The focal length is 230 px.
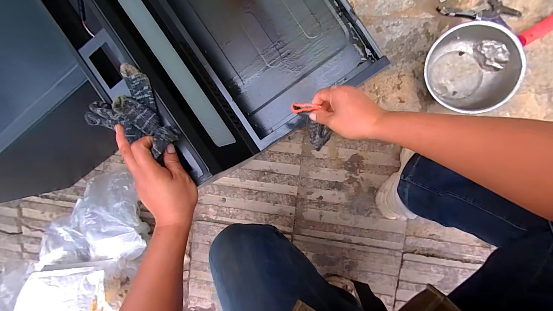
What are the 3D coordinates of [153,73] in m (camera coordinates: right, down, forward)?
(-0.183, -0.122, 0.349)

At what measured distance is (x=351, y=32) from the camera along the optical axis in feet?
1.982

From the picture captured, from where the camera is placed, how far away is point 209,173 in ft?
1.062

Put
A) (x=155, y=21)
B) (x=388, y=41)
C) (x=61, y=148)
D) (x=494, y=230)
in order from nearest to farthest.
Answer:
(x=494, y=230)
(x=155, y=21)
(x=388, y=41)
(x=61, y=148)

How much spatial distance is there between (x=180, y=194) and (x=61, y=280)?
43.5 centimetres

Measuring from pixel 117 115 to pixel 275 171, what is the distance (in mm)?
418

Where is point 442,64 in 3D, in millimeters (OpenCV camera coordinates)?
(421, -231, 592)

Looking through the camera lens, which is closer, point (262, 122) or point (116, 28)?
point (116, 28)

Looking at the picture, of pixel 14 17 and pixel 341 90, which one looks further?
pixel 14 17

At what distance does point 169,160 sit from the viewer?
31.4cm

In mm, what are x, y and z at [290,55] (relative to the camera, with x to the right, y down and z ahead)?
(38, -267, 627)

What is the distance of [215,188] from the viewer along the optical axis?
2.225ft

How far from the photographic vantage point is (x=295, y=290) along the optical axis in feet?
1.338

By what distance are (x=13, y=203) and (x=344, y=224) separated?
1.060 metres

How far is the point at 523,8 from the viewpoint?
563 millimetres

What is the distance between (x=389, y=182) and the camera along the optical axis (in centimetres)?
60.8

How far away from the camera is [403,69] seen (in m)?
0.605

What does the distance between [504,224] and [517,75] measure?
1.393ft

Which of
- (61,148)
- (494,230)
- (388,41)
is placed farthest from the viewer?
(61,148)

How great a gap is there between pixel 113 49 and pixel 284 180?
0.467 metres

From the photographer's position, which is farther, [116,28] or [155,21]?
[155,21]

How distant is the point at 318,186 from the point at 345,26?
1.397 feet

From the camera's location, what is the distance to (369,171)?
2.064 ft
